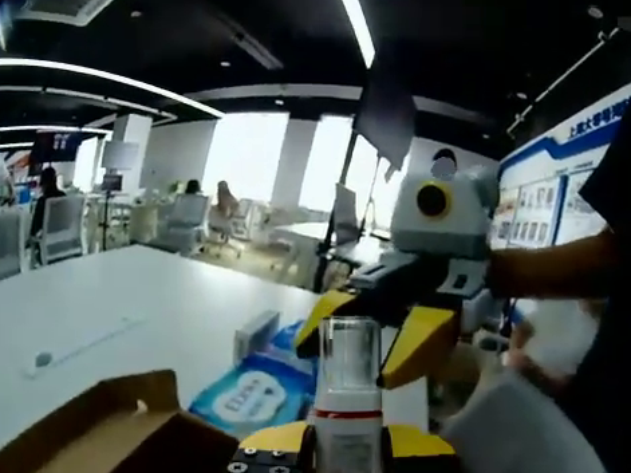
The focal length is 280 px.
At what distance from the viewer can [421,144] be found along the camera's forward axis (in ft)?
13.482

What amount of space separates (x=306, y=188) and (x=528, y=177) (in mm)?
3343

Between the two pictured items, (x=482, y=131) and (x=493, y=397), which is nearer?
(x=493, y=397)

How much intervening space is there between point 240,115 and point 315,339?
5.589 meters

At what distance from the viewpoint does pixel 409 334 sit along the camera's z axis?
0.365ft

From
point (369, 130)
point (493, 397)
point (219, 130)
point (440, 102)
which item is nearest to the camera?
point (493, 397)

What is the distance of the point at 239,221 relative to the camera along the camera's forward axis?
14.368ft

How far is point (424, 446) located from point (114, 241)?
459.7 centimetres

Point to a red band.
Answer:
(348, 414)

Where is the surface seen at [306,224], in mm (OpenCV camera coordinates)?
(-101, -129, 3040)

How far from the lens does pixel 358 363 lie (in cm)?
10.5

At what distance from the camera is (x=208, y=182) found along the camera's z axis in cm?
511.4

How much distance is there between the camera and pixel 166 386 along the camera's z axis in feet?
0.695

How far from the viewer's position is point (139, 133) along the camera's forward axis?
4.642 meters

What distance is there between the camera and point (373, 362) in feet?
0.348

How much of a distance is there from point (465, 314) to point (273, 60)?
4.036 meters

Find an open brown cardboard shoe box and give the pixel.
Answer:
[66,465]

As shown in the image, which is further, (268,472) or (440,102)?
(440,102)

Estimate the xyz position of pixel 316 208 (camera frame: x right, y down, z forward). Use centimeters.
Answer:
(1.7, -46.6, 468.3)
